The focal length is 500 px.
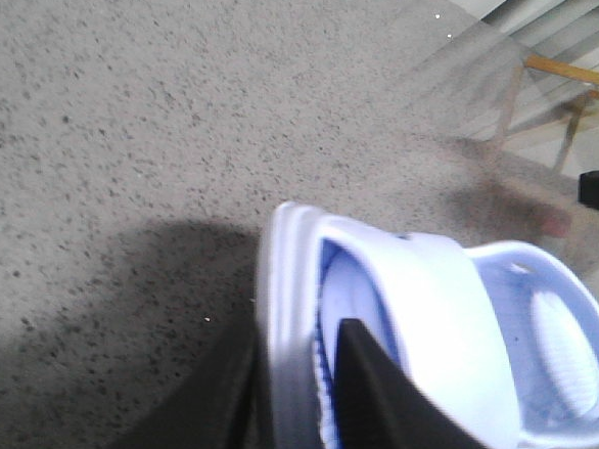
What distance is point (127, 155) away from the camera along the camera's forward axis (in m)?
0.212

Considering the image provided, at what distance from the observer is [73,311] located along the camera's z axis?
0.172 metres

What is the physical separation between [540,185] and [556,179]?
0.084 meters

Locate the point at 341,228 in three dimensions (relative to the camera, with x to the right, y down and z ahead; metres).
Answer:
(0.013, 0.001, 0.157)

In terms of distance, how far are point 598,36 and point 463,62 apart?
644 mm

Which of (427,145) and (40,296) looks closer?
(40,296)

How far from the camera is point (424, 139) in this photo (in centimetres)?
43.6

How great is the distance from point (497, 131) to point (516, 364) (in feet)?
1.384

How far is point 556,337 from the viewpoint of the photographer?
226mm

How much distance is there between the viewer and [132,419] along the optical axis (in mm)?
72

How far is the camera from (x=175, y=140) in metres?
0.234

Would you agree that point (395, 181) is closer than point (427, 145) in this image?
Yes

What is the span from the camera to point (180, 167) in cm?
23.0

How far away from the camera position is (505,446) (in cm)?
17.5

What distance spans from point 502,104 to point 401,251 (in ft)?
1.812

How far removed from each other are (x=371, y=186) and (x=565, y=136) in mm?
639

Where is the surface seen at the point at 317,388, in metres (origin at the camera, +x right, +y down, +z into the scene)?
(0.004, 0.038, 0.117)

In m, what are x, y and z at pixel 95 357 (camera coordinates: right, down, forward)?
(-0.068, 0.044, 0.171)

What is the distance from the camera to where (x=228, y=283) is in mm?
223

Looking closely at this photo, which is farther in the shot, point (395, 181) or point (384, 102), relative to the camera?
point (384, 102)

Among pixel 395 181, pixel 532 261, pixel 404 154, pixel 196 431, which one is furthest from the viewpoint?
pixel 404 154

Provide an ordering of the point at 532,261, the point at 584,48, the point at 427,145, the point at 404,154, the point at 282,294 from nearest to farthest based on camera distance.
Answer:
1. the point at 282,294
2. the point at 532,261
3. the point at 404,154
4. the point at 427,145
5. the point at 584,48

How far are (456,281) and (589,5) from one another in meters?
0.946
